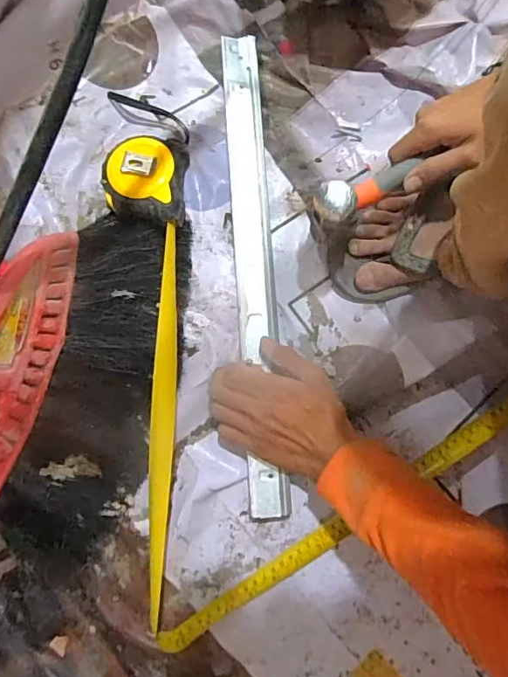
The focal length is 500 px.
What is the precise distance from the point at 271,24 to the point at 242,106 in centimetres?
11.9

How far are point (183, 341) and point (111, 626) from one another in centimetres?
27.6

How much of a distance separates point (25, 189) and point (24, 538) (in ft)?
0.969

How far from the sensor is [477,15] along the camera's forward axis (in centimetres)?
52.7

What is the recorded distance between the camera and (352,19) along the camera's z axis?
54.0 centimetres

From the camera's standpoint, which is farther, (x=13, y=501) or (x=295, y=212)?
(x=295, y=212)

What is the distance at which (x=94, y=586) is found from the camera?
0.513m

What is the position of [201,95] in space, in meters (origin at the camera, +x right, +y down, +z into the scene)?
(-0.061, -0.279, 0.544)

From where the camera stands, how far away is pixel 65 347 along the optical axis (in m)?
0.471

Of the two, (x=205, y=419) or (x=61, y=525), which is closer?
(x=61, y=525)

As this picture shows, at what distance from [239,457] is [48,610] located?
0.221m

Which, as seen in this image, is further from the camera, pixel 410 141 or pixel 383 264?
pixel 383 264

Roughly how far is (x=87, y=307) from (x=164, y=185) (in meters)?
0.145

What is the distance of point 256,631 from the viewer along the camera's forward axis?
1.650ft

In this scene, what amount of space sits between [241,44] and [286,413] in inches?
15.99

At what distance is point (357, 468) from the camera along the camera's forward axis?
0.428 m

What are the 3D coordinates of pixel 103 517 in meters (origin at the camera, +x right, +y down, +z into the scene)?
(-0.144, 0.167, 0.502)

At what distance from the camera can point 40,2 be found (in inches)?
19.10

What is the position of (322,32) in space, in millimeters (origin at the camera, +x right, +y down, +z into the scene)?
(80, -356, 544)

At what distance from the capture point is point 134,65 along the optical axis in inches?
21.56

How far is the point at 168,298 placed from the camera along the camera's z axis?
52.2 cm
